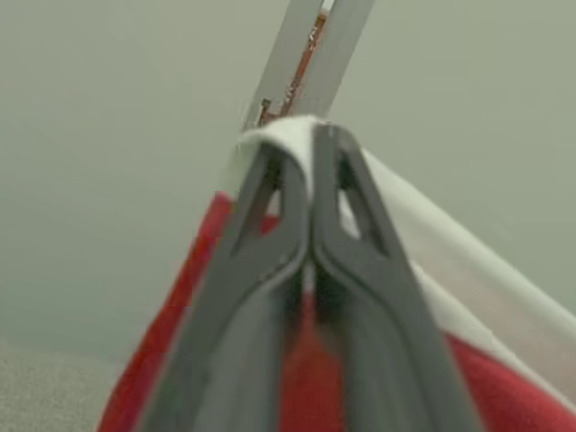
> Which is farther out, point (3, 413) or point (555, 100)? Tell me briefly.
My answer is point (555, 100).
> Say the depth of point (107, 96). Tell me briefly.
It's about 67.6 centimeters away.
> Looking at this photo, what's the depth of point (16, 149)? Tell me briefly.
Somewhere near 68.1 centimeters.
